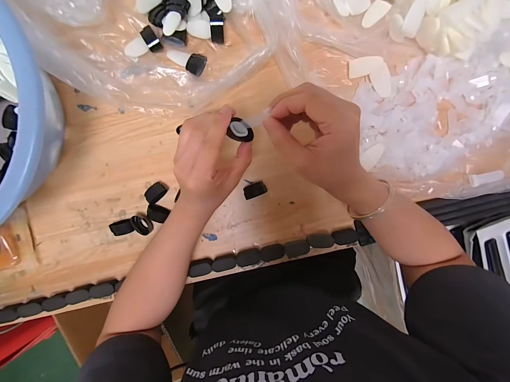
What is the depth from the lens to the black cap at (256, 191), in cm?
35.4
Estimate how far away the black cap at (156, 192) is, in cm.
35.2
